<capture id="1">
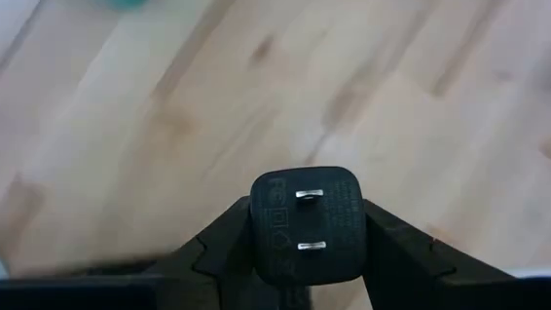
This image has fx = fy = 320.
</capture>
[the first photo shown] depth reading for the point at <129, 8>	0.225 m.
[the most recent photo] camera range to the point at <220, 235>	0.075 m.
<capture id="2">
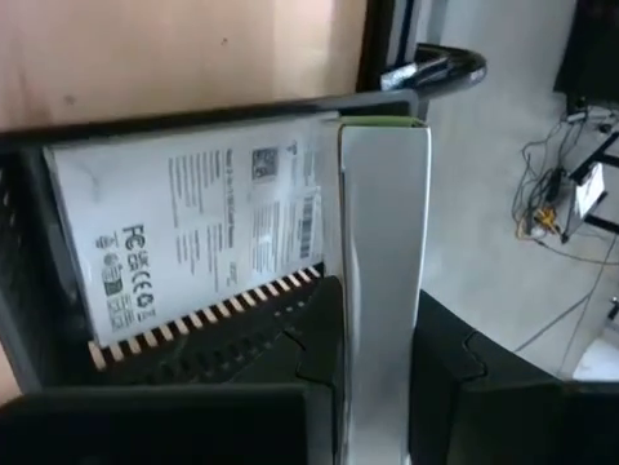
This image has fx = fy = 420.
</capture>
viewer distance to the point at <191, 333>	0.187 m.
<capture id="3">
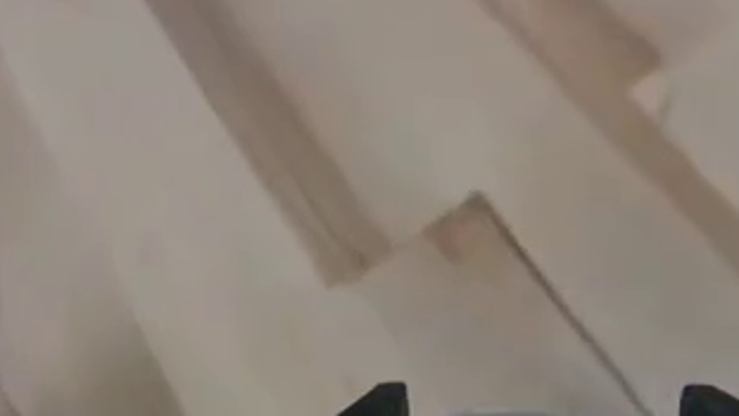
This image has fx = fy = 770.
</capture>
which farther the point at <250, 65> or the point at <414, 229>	The point at <250, 65>.
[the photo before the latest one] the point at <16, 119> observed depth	0.137 m.
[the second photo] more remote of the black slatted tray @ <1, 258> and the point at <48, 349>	The point at <48, 349>.
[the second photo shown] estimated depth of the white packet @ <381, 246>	0.073 m.
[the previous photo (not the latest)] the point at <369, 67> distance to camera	0.212 m.
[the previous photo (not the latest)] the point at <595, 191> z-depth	2.650 m.
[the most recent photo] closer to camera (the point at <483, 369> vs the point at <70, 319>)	The point at <483, 369>.
